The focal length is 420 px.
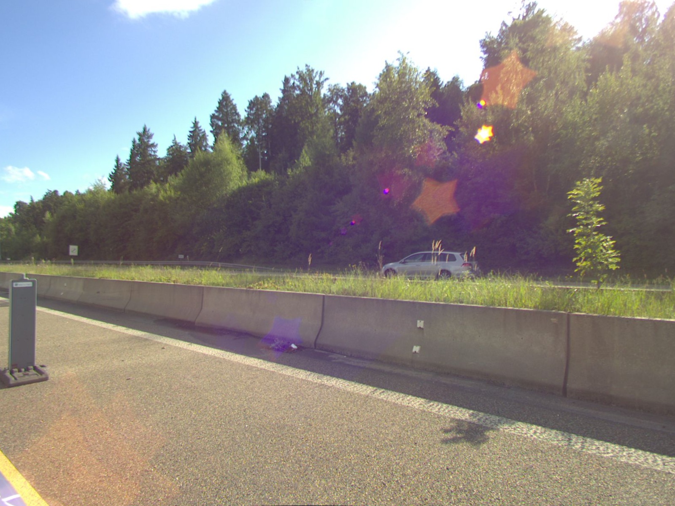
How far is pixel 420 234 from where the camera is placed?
28.7 m

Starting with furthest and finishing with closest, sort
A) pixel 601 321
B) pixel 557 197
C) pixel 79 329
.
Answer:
pixel 557 197, pixel 79 329, pixel 601 321

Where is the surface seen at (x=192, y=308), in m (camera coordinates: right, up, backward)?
(-3.25, -1.21, -9.24)

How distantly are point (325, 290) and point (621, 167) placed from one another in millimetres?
23173

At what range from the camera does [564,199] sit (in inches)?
1001

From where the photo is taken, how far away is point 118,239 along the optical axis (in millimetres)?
59011

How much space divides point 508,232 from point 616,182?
612 cm

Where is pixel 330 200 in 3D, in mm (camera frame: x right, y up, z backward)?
(-615, 4392, -36429)

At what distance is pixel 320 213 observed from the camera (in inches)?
1429

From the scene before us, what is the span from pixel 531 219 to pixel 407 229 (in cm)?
794

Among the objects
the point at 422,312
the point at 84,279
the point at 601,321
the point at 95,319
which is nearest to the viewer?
the point at 601,321

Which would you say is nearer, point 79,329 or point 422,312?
point 422,312

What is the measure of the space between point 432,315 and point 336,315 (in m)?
1.63

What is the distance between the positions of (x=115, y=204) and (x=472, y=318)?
66.6m

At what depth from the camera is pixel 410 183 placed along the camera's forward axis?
3046 centimetres

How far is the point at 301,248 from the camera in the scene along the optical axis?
3822 centimetres

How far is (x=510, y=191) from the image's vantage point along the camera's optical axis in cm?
2533

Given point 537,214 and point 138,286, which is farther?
point 537,214

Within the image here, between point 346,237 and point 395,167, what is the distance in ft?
22.0

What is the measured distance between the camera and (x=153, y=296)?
1040cm

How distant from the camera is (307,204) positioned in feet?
115

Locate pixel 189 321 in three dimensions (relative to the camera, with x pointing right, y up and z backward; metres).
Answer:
(-3.22, -1.44, -8.97)

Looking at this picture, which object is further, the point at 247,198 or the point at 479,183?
the point at 247,198
